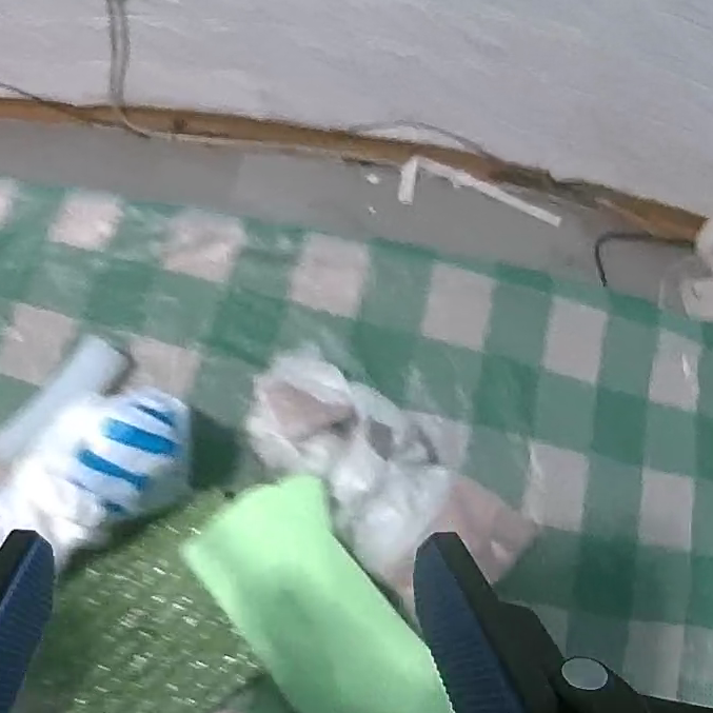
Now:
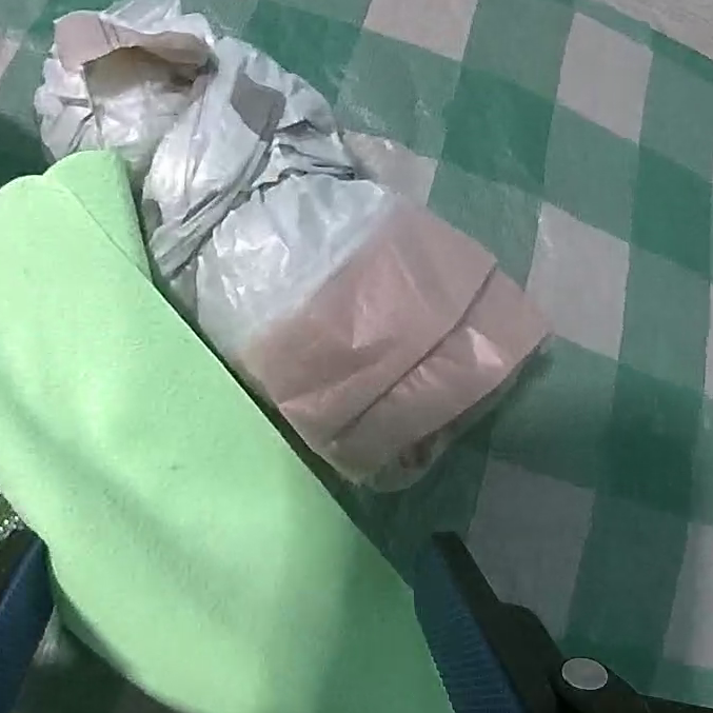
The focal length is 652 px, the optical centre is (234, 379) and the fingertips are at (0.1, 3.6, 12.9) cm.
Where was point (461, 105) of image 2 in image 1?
[483, 383]
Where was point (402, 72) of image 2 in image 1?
[446, 365]
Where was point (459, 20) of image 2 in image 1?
[480, 320]
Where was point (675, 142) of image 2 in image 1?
[622, 375]
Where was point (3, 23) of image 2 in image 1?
[185, 337]
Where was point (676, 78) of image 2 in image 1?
[623, 328]
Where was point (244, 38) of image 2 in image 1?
[353, 362]
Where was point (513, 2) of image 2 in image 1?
[513, 297]
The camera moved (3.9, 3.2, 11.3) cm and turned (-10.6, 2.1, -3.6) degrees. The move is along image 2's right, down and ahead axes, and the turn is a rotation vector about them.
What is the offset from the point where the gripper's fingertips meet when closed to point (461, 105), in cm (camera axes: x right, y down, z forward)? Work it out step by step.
In image 1: (483, 383)
Lens distortion: too large to triangulate
Depth ≈ 15.8 cm
Right of the camera ≈ 6.2 cm
Down from the camera ≈ -7.4 cm
Offset = (right, down, depth) − fingertips = (6.2, -7.4, 15.8) − (0.1, 3.6, 12.9) = (6.1, -11.0, 2.9) cm
Between the fingers? no
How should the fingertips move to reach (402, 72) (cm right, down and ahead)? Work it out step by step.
In image 1: (446, 365)
Lens distortion: too large to triangulate
Depth ≈ 15.9 cm
Right of the camera ≈ 4.6 cm
Down from the camera ≈ -8.3 cm
Offset = (right, down, depth) − fingertips = (4.6, -8.3, 15.9) − (0.1, 3.6, 12.9) = (4.5, -11.9, 3.0) cm
Between the fingers? no
